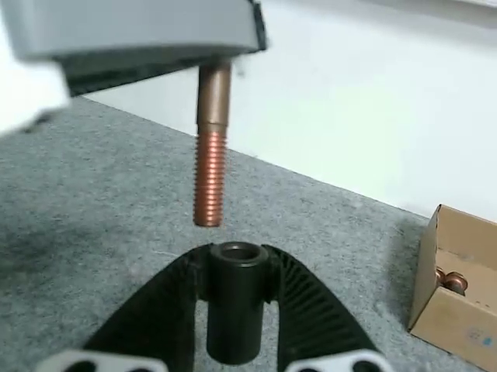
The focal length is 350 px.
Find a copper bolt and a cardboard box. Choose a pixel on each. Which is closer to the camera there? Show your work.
Copper bolt: pixel (214, 77), depth ~ 11.1 cm
Cardboard box: pixel (454, 322), depth ~ 25.7 cm
Comparison: 11.1 < 25.7
Answer: copper bolt
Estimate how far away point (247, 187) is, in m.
0.434
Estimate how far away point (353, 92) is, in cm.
42.5
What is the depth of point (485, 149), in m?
0.394
